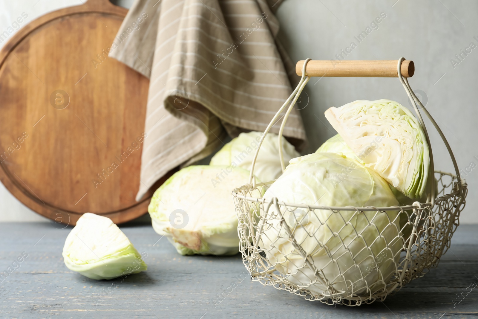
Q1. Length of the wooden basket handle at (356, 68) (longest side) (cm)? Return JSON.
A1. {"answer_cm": 13.4}

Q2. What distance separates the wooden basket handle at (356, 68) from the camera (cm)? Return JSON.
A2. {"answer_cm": 65.7}

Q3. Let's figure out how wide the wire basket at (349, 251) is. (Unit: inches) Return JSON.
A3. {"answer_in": 10.7}

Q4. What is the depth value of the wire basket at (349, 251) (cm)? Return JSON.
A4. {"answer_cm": 61.2}

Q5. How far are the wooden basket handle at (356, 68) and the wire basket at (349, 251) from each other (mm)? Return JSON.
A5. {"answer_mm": 204}

